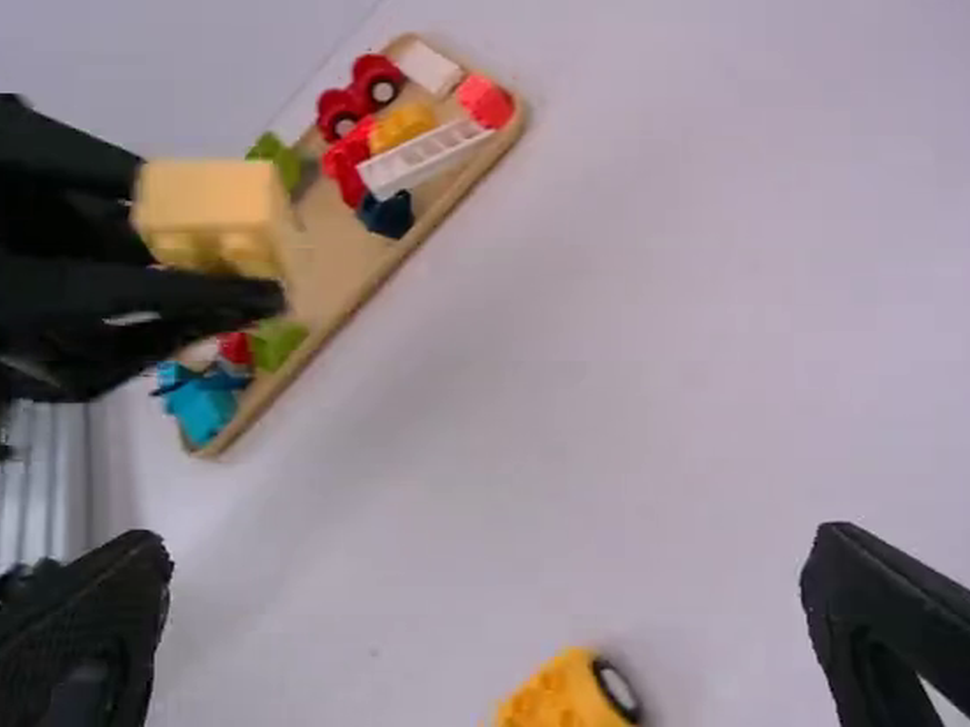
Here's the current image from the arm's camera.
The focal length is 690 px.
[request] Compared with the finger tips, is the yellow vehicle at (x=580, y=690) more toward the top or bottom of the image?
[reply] The yellow vehicle at (x=580, y=690) is nearer the bottom of the image than the finger tips.
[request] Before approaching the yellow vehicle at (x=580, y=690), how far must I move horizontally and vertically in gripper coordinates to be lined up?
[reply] It's 3.5 cm right and 17.5 cm down.
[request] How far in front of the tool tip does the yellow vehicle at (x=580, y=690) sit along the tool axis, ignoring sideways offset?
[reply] 10.5 cm or so.
